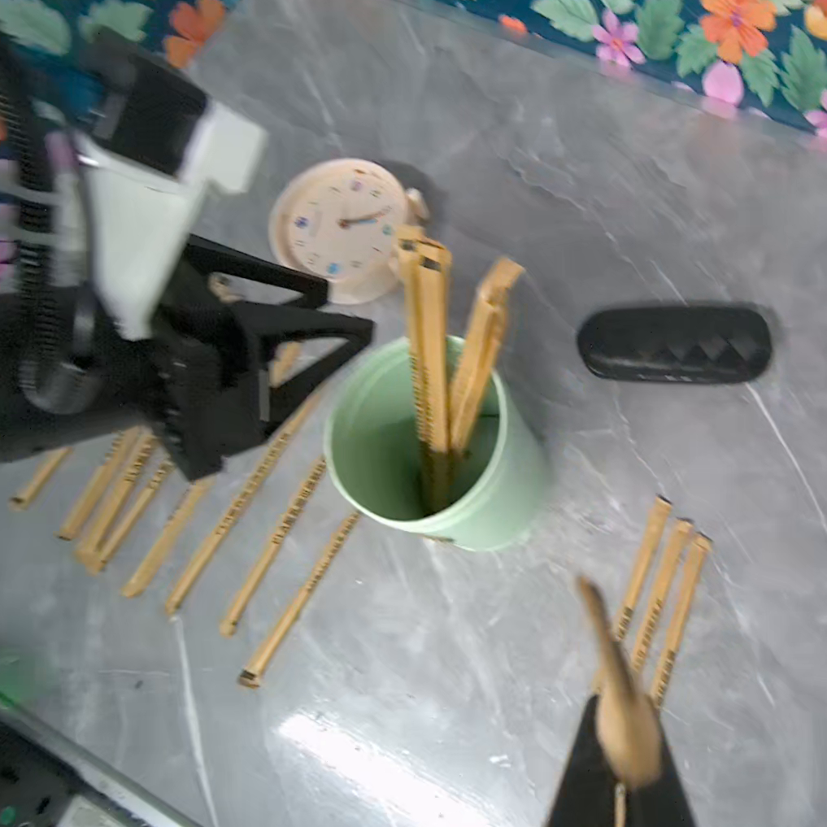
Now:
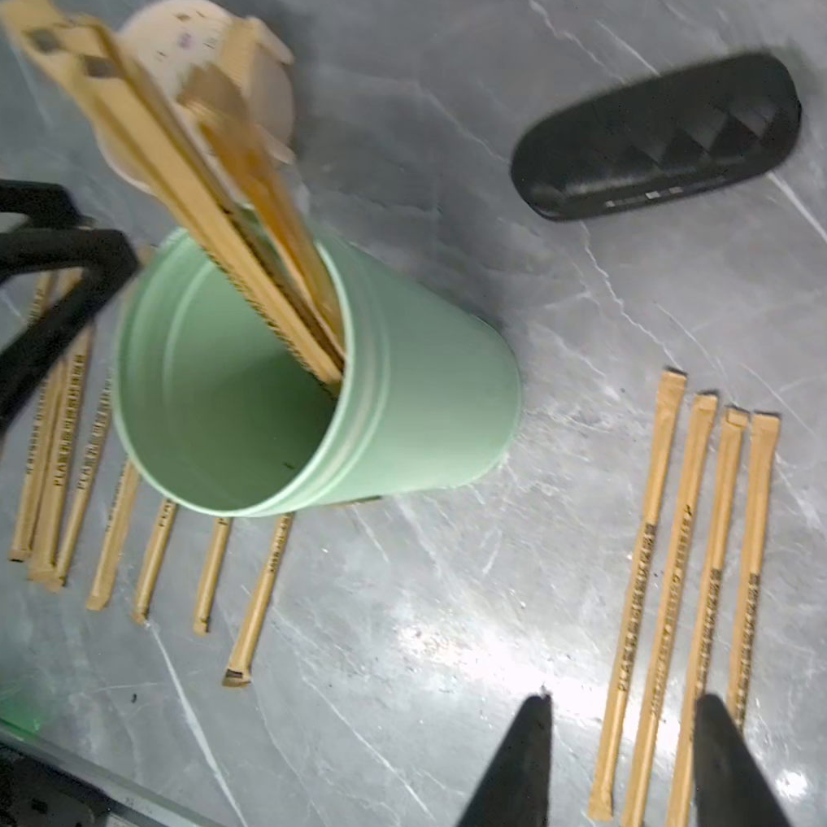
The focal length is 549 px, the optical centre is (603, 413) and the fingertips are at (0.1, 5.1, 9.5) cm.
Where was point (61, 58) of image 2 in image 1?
[410, 254]
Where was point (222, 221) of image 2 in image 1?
[439, 343]
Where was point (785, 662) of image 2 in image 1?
[711, 734]
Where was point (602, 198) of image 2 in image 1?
[637, 371]
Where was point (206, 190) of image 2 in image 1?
[440, 327]
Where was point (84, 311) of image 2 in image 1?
[339, 364]
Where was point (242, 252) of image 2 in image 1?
[439, 362]
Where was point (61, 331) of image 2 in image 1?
[323, 373]
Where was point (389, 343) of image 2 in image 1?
[514, 440]
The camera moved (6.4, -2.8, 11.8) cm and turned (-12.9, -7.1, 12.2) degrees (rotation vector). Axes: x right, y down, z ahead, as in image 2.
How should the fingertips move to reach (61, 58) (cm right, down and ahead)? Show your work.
Match in image 1: (410, 254)
Lens distortion: small
Corrected for the turn = (410, 254) rotated by (12.9, 7.1, -12.2) degrees = (427, 160)
Disparity in x = 427 - 61 = 366 px
Pixels from centre = 427 - 603 = -176 px
Depth = (focal length * move right - pixels from centre * move ahead) / disparity = (549 * 6.4 - (-176) * 11.8) / 366 = (3513.6 - (-2076.8)) / 366 = 5590.4 / 366 = 15.3 cm
Right of the camera: about -15.2 cm
Down from the camera: about -9.2 cm
Offset = (right, down, depth) - fingertips = (-15.2, -9.2, 15.3) - (0.1, 5.1, 9.5) = (-15.3, -14.3, 5.8) cm
Between the fingers? no
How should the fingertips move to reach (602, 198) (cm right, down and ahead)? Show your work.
Match in image 1: (637, 371)
Lens distortion: small
Corrected for the turn = (637, 371) rotated by (12.9, 7.1, -12.2) degrees = (685, 227)
Disparity in x = 685 - 602 = 83 px
Pixels from centre = 685 - 603 = 82 px
Depth = (focal length * move right - pixels from centre * move ahead) / disparity = (549 * 6.4 - 82 * 11.8) / 83 = (3513.6 - 967.6) / 83 = 2546 / 83 = 30.7 cm
Right of the camera: about -0.1 cm
Down from the camera: about -11.2 cm
Offset = (right, down, depth) - fingertips = (-0.1, -11.2, 30.7) - (0.1, 5.1, 9.5) = (-0.2, -16.3, 21.2) cm
Between the fingers? no
